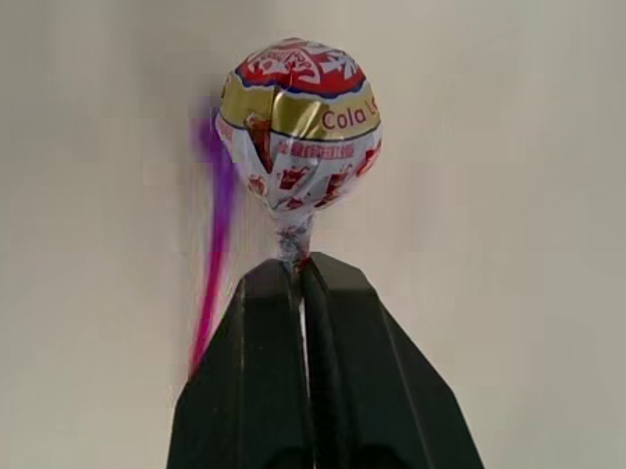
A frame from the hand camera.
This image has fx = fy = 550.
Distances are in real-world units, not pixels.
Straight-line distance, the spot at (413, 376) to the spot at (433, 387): 0.3cm.
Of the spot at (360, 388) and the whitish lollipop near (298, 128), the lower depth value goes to the spot at (360, 388).
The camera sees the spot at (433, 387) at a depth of 6.9cm.
